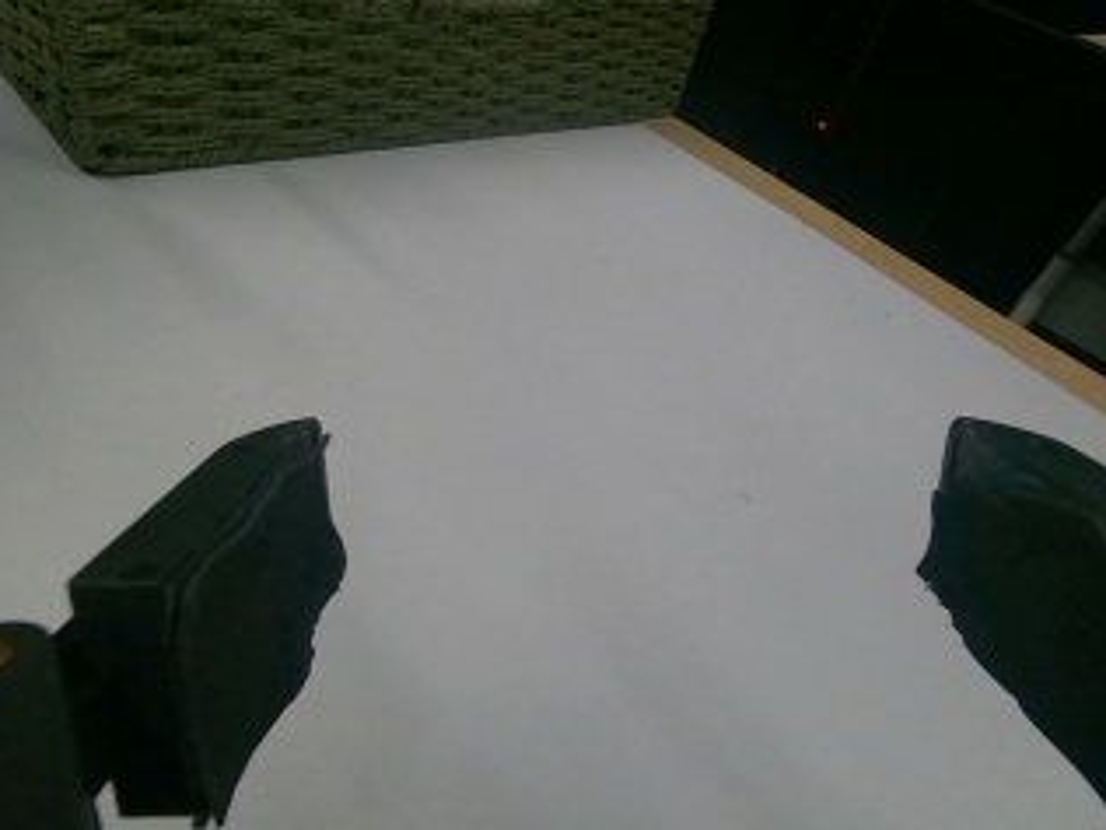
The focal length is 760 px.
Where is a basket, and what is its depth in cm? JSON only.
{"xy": [169, 78], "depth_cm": 29.9}
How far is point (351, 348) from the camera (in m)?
0.266
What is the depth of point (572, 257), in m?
0.355
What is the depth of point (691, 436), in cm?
27.9
